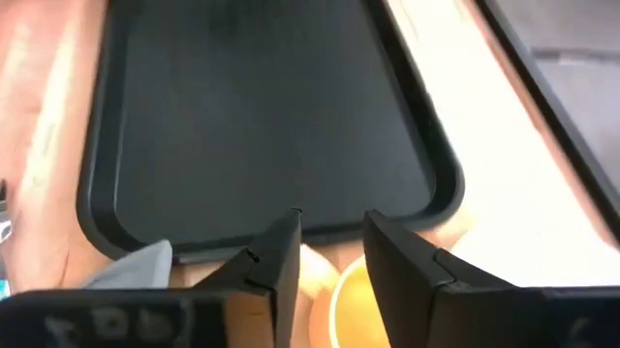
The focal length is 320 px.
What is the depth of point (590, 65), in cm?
211.3
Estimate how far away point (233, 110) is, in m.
0.34
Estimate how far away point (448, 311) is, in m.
0.06
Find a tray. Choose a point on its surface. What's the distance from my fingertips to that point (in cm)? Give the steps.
Where the fingertips would meet: pixel (341, 226), depth ≈ 10.9 cm
Tray: pixel (271, 116), depth ≈ 34.0 cm
Forward = object depth − fingertip depth = 34.0 − 10.9 = 23.1 cm
Right of the fingertips ≈ -5.2 cm
Down from the fingertips ≈ -7.9 cm
Distance = √(forward² + right² + down²) = √(23.1² + (-5.2)² + (-7.9)²) = 25.0 cm
